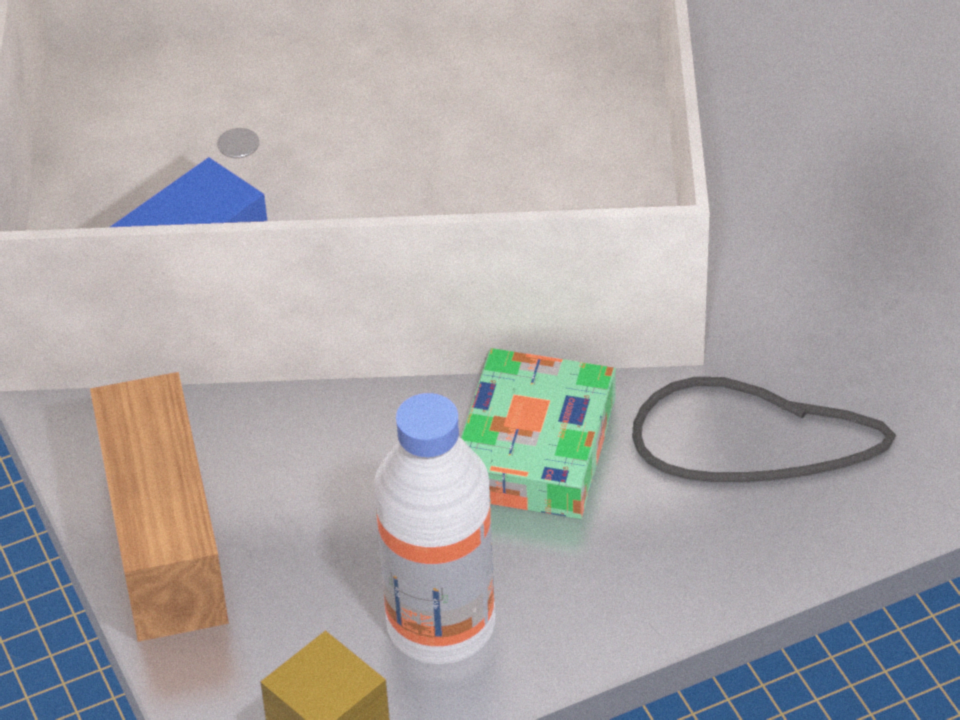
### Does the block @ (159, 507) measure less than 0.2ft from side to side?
yes

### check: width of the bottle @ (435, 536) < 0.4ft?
yes

